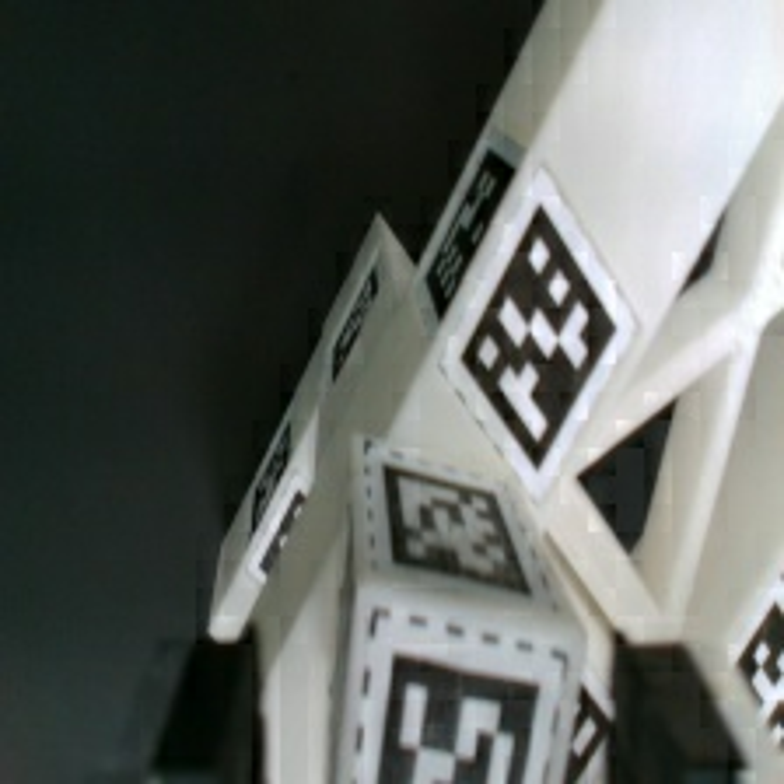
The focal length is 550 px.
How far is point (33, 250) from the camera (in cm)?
18.1
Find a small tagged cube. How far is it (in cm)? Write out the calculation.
Location: (463, 659)
Edges: (346, 611), (580, 629)
Apparent size = sqrt((580 - 346)^2 + (629 - 611)^2) = 235 px
Actual size: about 3.0 cm
Distance from the camera = focal length * actual size / apparent size = 550 * 3.0 / 235 = 7.0 cm
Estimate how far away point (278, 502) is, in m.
0.174
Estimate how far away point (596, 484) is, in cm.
21.7
